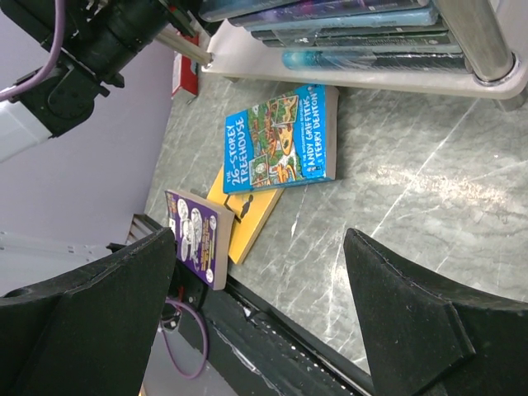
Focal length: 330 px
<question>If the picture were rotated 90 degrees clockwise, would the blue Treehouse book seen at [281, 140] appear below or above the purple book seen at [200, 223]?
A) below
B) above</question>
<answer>A)</answer>
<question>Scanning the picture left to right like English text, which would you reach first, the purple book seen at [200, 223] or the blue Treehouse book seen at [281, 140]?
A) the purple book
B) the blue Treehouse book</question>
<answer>A)</answer>
